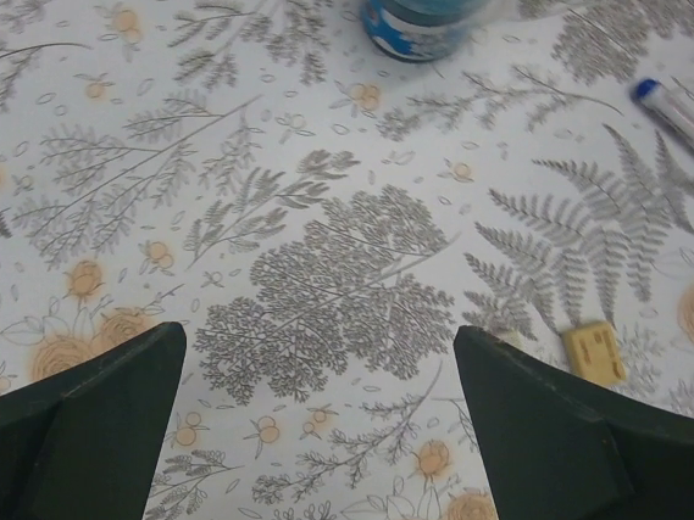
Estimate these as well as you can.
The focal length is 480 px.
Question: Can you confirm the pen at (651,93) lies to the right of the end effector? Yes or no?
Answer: yes

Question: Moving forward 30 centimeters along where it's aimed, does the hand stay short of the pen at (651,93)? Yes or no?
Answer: no

